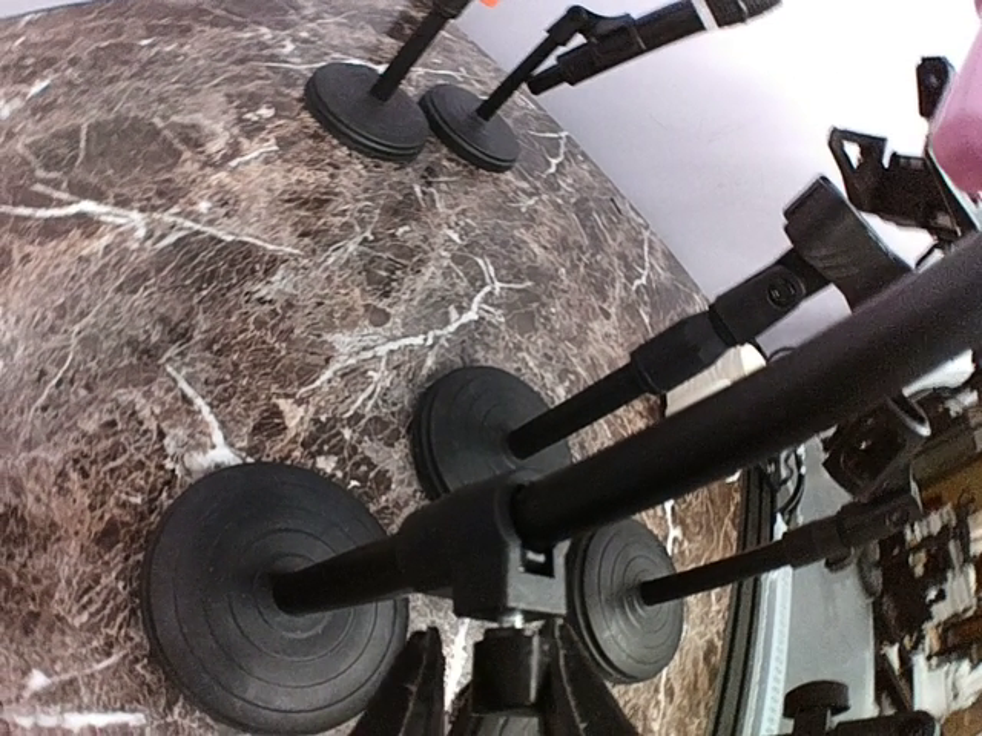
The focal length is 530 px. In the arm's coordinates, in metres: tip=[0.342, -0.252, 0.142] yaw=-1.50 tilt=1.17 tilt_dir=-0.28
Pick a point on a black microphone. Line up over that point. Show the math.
Black microphone: at (622, 39)
Where the gripper would land: (491, 648)
Error right in the picture ≈ 0.112 m
Error up in the picture ≈ 0.417 m
Picture right, in the arm's axes = (cos(yaw), sin(yaw)) = (cos(-1.50), sin(-1.50)) = (0.071, -0.997)
Picture up, in the arm's axes = (-sin(yaw), cos(yaw)) = (0.997, 0.071)
Move = error right × picture right + error up × picture up = 0.112 × (0.071, -0.997) + 0.417 × (0.997, 0.071) = (0.424, -0.082) m
Goal = tip + move = (0.342, -0.252) + (0.424, -0.082) = (0.766, -0.334) m
Length of the move = √(0.424² + (-0.082)²) = 0.432 m
Lined up to begin with (within 0.02 m)? 0.432 ≥ 0.02, so no
